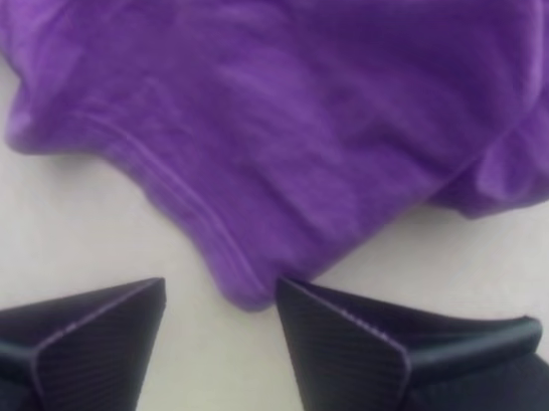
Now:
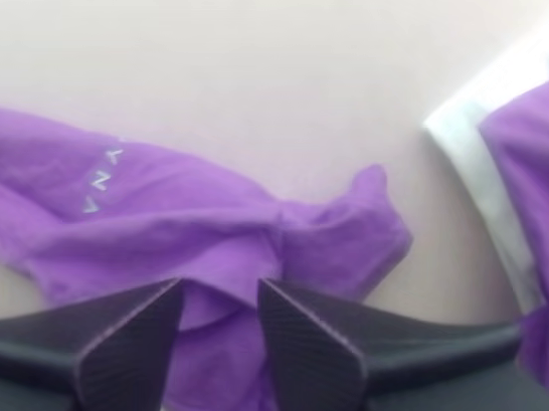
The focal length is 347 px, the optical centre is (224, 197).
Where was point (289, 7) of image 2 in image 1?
out of view
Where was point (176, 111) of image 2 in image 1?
out of view
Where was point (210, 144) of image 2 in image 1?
out of view
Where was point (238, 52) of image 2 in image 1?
out of view
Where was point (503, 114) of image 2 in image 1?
out of view
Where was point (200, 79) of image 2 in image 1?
out of view
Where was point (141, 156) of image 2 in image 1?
out of view
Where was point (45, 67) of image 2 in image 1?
out of view
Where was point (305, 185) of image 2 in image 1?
out of view
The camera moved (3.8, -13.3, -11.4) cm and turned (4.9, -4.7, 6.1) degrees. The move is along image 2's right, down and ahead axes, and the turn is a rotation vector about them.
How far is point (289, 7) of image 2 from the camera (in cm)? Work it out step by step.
In image 1: out of view, so can't triangulate
Depth ≈ 17.3 cm
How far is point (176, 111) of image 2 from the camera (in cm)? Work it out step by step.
In image 1: out of view, so can't triangulate
Depth ≈ 20.9 cm
